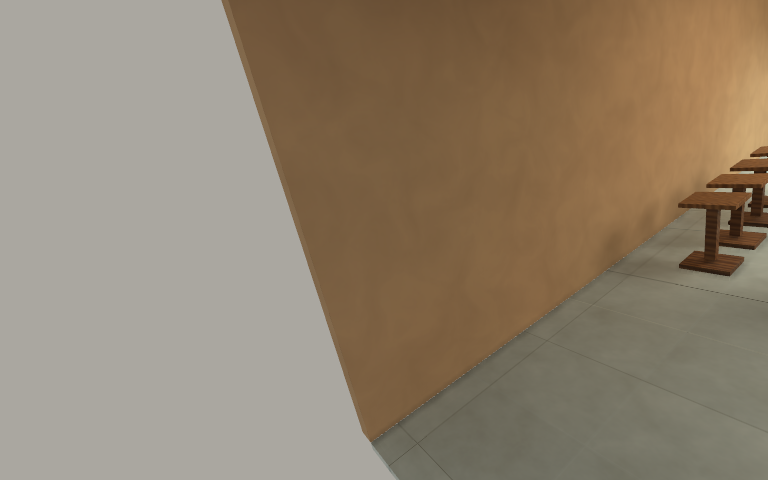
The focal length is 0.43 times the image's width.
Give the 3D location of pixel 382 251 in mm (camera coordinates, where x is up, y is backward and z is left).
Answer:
(-63, -1886, 8)

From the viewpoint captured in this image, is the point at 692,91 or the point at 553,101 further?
the point at 692,91

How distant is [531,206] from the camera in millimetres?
2503

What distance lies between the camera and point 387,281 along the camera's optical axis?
76.02 inches

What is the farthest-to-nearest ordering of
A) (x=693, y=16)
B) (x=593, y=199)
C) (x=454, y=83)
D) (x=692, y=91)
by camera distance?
1. (x=692, y=91)
2. (x=693, y=16)
3. (x=593, y=199)
4. (x=454, y=83)

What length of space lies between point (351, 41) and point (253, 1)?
0.443 metres

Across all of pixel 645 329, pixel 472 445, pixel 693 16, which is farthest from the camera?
pixel 693 16

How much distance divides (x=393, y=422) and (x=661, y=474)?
1.299 meters

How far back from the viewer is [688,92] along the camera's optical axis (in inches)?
141.33

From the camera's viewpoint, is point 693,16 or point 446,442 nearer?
point 446,442

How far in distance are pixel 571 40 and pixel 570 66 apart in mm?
173

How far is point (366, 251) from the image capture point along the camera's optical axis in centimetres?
183.4

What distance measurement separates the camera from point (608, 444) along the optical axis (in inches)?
66.56

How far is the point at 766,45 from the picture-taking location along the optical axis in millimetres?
4628

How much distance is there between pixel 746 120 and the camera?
4.621 meters

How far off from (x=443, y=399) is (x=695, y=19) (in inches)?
173.11

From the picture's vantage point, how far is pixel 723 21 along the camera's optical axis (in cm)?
380.3

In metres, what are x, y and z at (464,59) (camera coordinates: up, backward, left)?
(1.045, -2.000, -0.466)

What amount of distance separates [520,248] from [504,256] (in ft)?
0.569

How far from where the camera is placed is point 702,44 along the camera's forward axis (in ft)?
11.836

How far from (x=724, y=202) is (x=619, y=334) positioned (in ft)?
4.425

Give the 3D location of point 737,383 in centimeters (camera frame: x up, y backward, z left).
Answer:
(-76.1, -183.3, -187.5)

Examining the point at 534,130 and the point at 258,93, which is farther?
the point at 534,130
